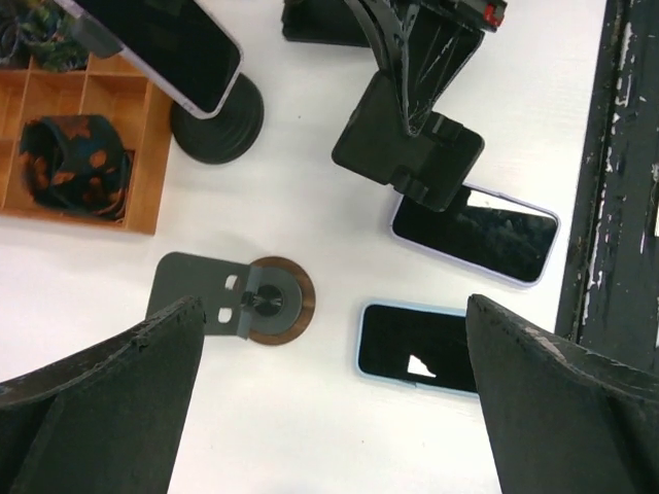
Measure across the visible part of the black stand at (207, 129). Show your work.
Actual size ~ 10.9 cm
Edges: (177, 144), (262, 105)
Size in pixels = sqrt((262 - 177)**2 + (144 - 105)**2) = 94 px
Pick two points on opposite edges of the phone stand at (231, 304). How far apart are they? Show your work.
Actual size ~ 6.6 cm
Edges: (226, 335), (238, 263)
Size in pixels = sqrt((238 - 226)**2 + (335 - 263)**2) = 73 px
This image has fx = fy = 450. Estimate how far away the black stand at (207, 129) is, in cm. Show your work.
Depth = focal length * actual size / size in pixels = 450 * 10.9 / 94 = 52.2 cm
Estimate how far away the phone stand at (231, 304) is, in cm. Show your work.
Depth = focal length * actual size / size in pixels = 450 * 6.6 / 73 = 40.7 cm
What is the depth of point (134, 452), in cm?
9.6
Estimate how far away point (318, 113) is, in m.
0.486
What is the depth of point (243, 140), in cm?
49.1
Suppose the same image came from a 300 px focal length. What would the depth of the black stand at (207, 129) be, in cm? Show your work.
Depth = focal length * actual size / size in pixels = 300 * 10.9 / 94 = 34.8 cm
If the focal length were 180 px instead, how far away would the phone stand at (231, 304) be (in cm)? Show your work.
Depth = focal length * actual size / size in pixels = 180 * 6.6 / 73 = 16.3 cm
